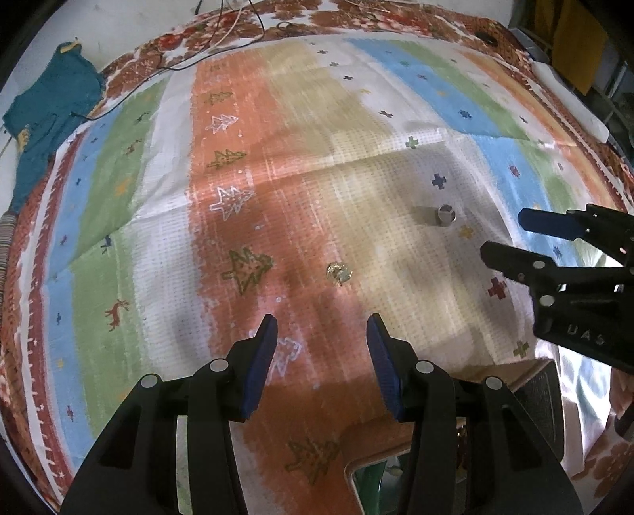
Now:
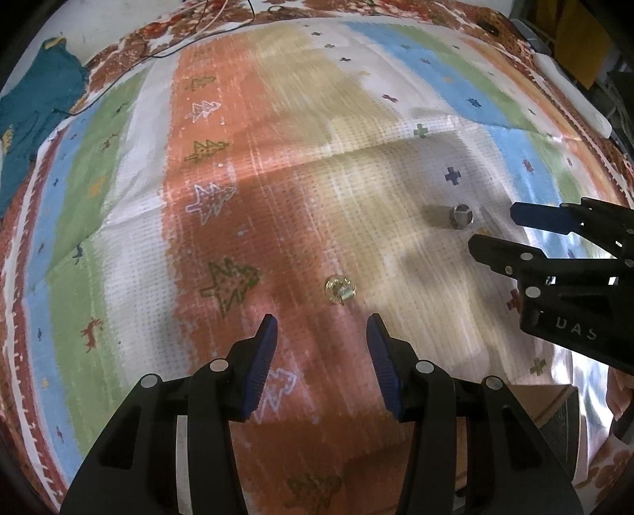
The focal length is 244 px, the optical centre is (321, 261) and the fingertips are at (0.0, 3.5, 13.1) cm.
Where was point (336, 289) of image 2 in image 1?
[335, 273]
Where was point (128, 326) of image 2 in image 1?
[154, 304]
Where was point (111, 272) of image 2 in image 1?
[141, 258]
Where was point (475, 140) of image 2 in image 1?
[461, 149]
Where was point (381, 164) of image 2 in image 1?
[376, 172]
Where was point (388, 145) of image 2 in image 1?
[383, 156]
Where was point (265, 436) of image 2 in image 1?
[272, 398]
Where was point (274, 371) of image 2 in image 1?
[283, 340]
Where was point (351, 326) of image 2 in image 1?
[348, 304]
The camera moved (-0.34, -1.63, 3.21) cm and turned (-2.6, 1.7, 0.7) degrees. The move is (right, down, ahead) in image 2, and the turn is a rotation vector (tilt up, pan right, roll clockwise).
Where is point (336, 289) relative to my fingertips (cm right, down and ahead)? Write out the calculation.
Same point in image 1: (335, 273)
Lens distortion: small
With the camera's turn undone = (335, 273) rotated by (2.6, -1.7, -0.7) degrees = (328, 262)
Parallax in y = 262 − 289 = -27 px
Pixels from centre = 262 − 261 = 1 px
Depth = (focal length × move down − pixels from centre × move ahead) ÷ parallax = (244 × (-1.63) − 1 × 3.21) ÷ (-27) = (-397.72 − 3.21) ÷ (-27) = -400.93 ÷ (-27) = 14.8 cm
Right of the camera = (x − centre x) × depth ÷ focal length = (336 − 321) × 14.8 ÷ 244 = 0.9 cm
Down from the camera = (y − centre y) × depth ÷ focal length = (289 − 261) × 14.8 ÷ 244 = 1.7 cm
From the fingertips = (right, down, depth) − fingertips = (0.9, 1.7, 14.8) − (0.0, 3.5, 13.1) = (0.9, -1.8, 1.7) cm
Would closing now pinch that exact spot? no
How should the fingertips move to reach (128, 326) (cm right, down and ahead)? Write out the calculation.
Same point in image 1: (154, 304)
Lens distortion: too large to triangulate
Depth ≈ 12.9 cm
Right of the camera ≈ -13.8 cm
Down from the camera ≈ 4.7 cm
From the fingertips = (right, down, depth) − fingertips = (-13.8, 4.7, 12.9) − (0.0, 3.5, 13.1) = (-13.8, 1.2, -0.2) cm
Would closing now pinch that exact spot? no
